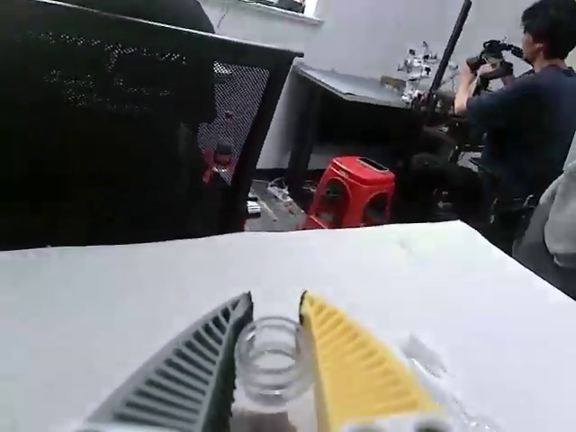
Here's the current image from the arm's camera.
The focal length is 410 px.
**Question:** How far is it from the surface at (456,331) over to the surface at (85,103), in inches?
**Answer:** ~20.8 in.

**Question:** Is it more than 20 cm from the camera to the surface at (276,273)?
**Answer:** Yes.

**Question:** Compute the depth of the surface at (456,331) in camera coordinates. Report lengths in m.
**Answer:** ~0.439 m.

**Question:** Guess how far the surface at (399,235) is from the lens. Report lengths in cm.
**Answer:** ~59.3 cm.

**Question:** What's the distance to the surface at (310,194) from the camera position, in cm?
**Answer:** ~176.6 cm.

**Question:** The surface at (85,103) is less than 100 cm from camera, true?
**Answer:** Yes.

